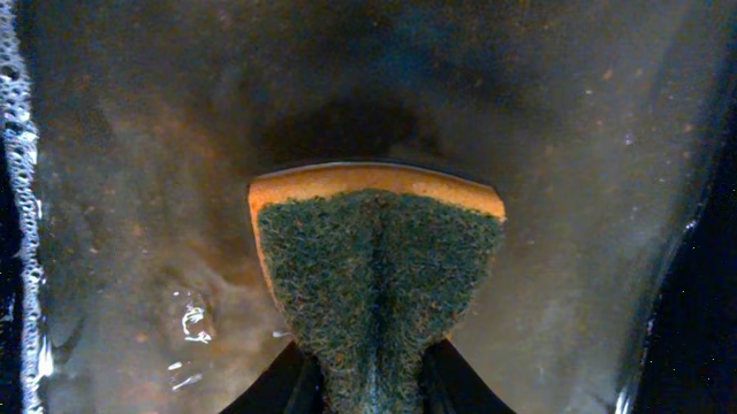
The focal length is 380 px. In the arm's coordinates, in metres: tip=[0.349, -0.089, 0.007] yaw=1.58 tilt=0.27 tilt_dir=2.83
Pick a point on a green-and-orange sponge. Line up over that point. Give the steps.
Green-and-orange sponge: pixel (380, 276)
Going straight down, the gripper lands at: (368, 339)
Gap right in the image ≈ 0.001 m
Gap up in the image ≈ 0.022 m
Image right, in the arm's axes = (cos(yaw), sin(yaw)) = (cos(1.58), sin(1.58)) = (-0.009, 1.000)
Image up, in the arm's axes = (-sin(yaw), cos(yaw)) = (-1.000, -0.009)
Move = gap right * image right + gap up * image up = 0.001 * (-0.009, 1.000) + 0.022 * (-1.000, -0.009) = (-0.022, 0.001) m
Target = tip + move = (0.349, -0.089) + (-0.022, 0.001) = (0.327, -0.088) m
Distance to move = sqrt((-0.022)^2 + 0.001^2) = 0.022 m
Lined up to begin with (within 0.02 m)? 0.022 >= 0.02, so no
